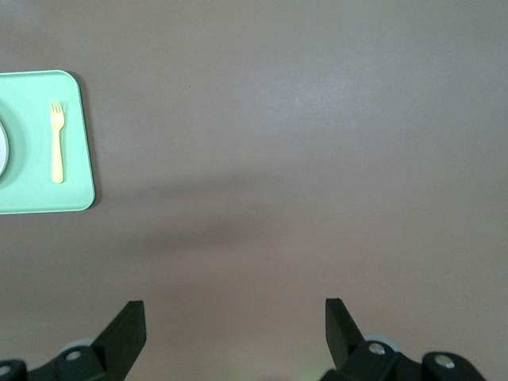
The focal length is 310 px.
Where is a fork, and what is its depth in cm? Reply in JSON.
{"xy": [57, 118], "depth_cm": 57.9}
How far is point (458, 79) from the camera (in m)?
0.551
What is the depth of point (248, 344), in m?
0.665
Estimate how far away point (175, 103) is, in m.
0.574
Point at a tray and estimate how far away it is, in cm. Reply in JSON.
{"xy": [28, 190], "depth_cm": 61.0}
